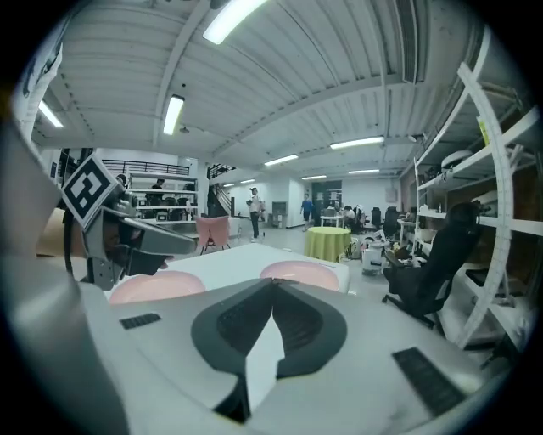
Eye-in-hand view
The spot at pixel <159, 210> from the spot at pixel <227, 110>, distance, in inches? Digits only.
120.2
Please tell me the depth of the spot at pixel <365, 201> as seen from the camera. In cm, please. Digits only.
493.9
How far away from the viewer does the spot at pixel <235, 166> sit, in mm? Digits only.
4799
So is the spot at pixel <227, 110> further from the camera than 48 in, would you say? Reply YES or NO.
YES
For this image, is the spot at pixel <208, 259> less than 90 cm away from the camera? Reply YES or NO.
YES
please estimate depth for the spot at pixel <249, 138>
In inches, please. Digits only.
126.1
